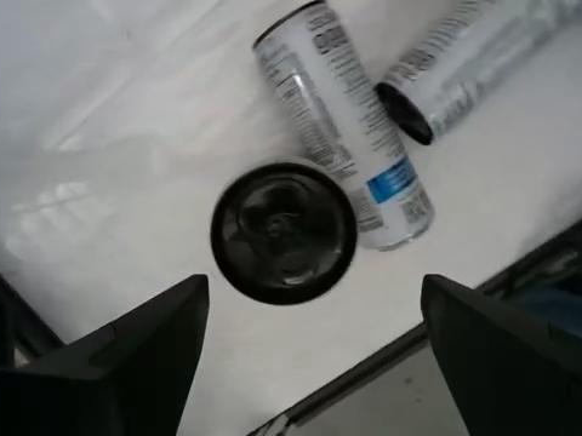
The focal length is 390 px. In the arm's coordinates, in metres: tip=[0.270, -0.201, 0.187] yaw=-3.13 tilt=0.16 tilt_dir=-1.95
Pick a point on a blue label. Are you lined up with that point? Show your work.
Blue label: at (395, 179)
Going straight down, the gripper lands at: (276, 196)
Offset right in the picture: about 0.069 m
Offset up in the picture: about 0.017 m
Picture right, in the arm's axes = (cos(yaw), sin(yaw)) = (cos(-3.13), sin(-3.13)) = (-1.000, -0.012)
Picture up, in the arm's axes = (-sin(yaw), cos(yaw)) = (0.012, -1.000)
Move = offset right * picture right + offset up * picture up = 0.069 * (-1.000, -0.012) + 0.017 * (0.012, -1.000) = (-0.069, -0.018) m
Goal = tip + move = (0.270, -0.201) + (-0.069, -0.018) = (0.201, -0.219) m
Distance to move = sqrt((-0.069)^2 + (-0.018)^2) = 0.071 m
Lined up (within 0.02 m)? 0.071 >= 0.02, so no
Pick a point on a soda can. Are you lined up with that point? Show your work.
Soda can: at (319, 82)
Going straight down, the gripper lands at: (276, 196)
Offset right in the picture: about 0.022 m
Offset up in the picture: about 0.074 m
Picture right, in the arm's axes = (cos(yaw), sin(yaw)) = (cos(-3.13), sin(-3.13)) = (-1.000, -0.012)
Picture up, in the arm's axes = (-sin(yaw), cos(yaw)) = (0.012, -1.000)
Move = offset right * picture right + offset up * picture up = 0.022 * (-1.000, -0.012) + 0.074 * (0.012, -1.000) = (-0.021, -0.074) m
Goal = tip + move = (0.270, -0.201) + (-0.021, -0.074) = (0.249, -0.275) m
Distance to move = sqrt((-0.021)^2 + (-0.074)^2) = 0.077 m
Lined up (within 0.02 m)? 0.077 >= 0.02, so no
